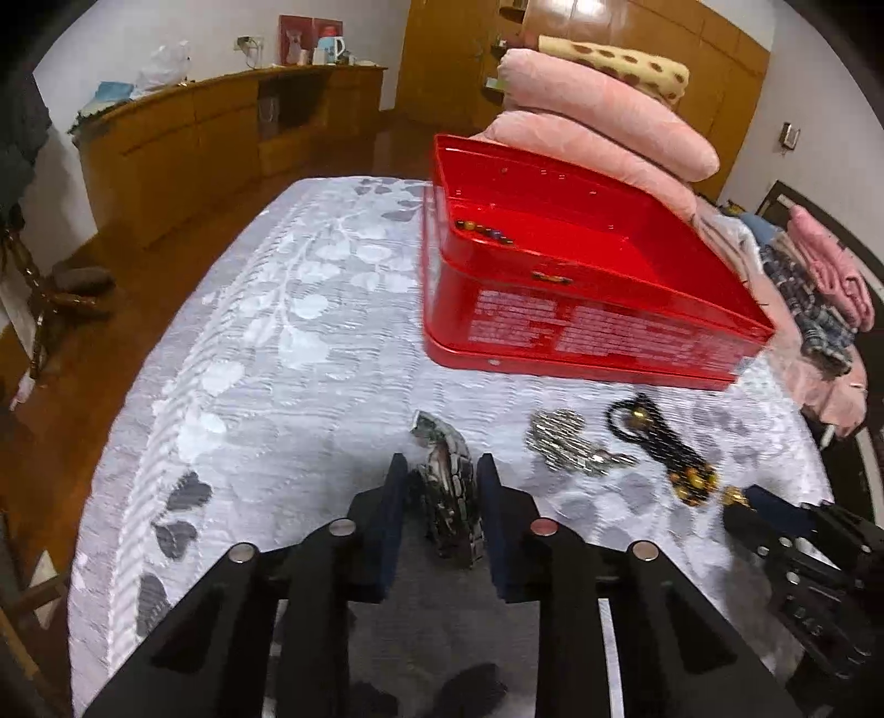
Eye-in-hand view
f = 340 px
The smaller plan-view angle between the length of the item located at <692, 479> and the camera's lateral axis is 60 deg.
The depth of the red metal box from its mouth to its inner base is 6.7cm.
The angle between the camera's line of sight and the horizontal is 47 deg.
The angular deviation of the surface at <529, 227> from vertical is 89 deg.
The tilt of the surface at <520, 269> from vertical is 0 deg.
